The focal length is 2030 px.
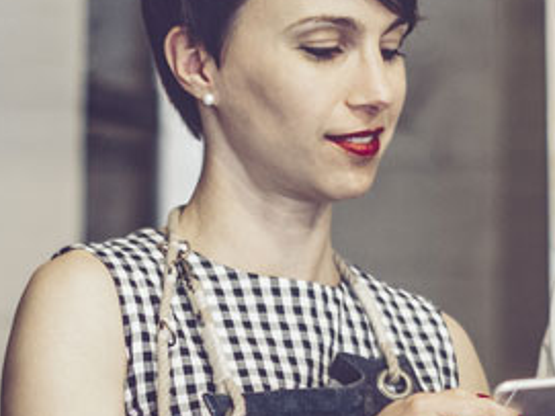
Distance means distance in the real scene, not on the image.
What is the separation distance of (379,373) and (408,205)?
80.5 inches

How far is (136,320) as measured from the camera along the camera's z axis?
186 cm

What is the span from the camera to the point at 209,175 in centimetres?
197

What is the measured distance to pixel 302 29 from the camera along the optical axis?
1873 millimetres

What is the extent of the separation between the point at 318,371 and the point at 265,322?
0.07 m

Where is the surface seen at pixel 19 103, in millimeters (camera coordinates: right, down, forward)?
(-474, -191, 3718)

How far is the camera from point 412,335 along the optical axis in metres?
2.06

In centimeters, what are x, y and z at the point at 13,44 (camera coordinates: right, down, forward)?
(-49, -30, 373)

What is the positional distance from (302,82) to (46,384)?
364mm

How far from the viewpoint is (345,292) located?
6.70 ft

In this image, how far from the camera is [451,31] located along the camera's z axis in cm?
401

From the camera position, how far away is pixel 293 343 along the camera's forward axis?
194cm

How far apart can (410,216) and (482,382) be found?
182 centimetres

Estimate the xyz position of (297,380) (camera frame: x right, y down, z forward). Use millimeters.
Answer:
(19, 164, 1926)

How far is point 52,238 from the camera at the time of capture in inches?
146

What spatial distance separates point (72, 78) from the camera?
12.2 feet
